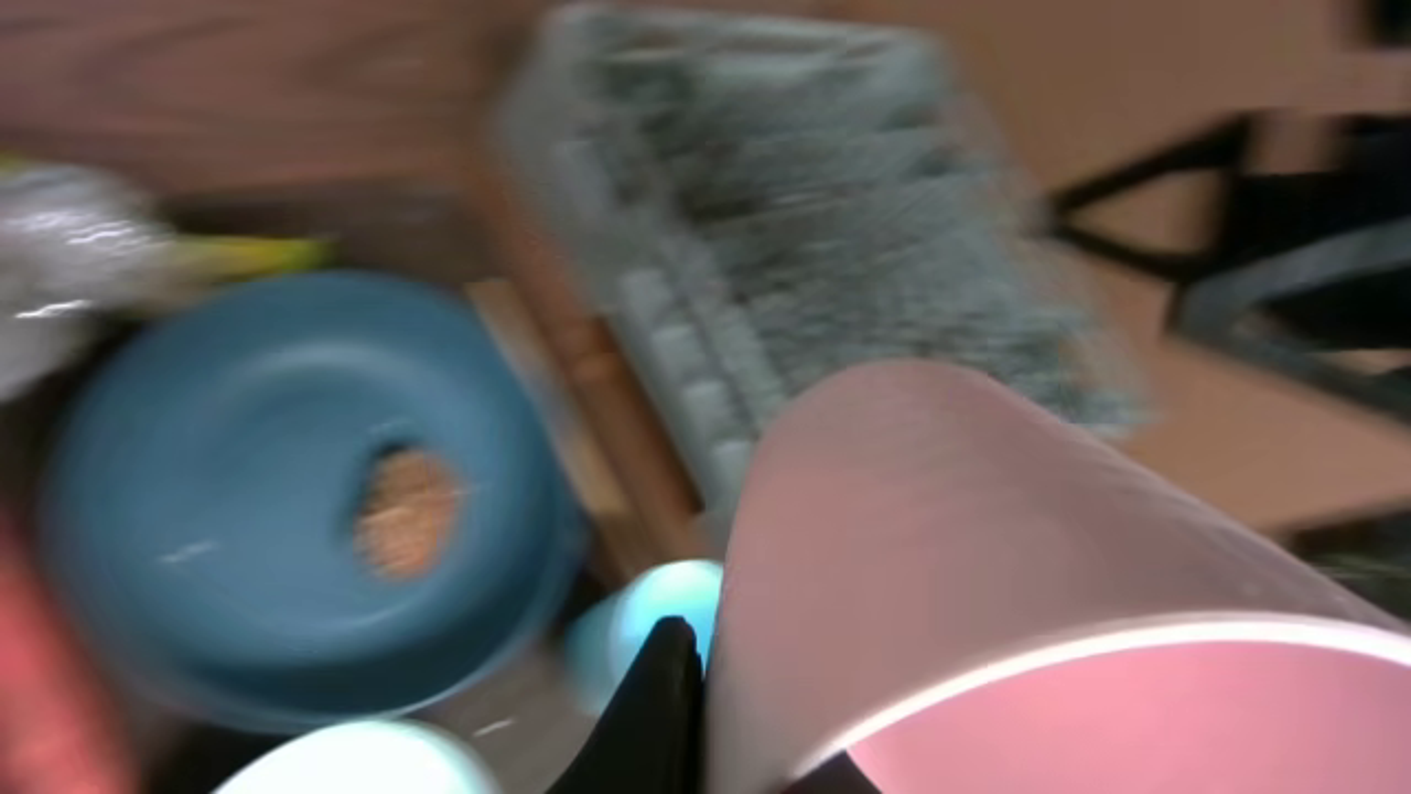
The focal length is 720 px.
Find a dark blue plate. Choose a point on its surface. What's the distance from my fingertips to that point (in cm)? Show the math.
Where the fingertips would meet: pixel (704, 651), depth ≈ 9.5 cm
Dark blue plate: pixel (331, 367), depth ≈ 35.9 cm
Ahead = object depth - fingertip depth = 35.9 - 9.5 = 26.4 cm
Right of the fingertips ≈ -19.0 cm
Down from the fingertips ≈ -4.9 cm
Total distance = sqrt(ahead^2 + right^2 + down^2) = sqrt(26.4^2 + (-19.0)^2 + (-4.9)^2) = 32.9 cm
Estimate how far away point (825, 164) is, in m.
0.695
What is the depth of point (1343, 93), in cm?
63.3
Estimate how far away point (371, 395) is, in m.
0.371
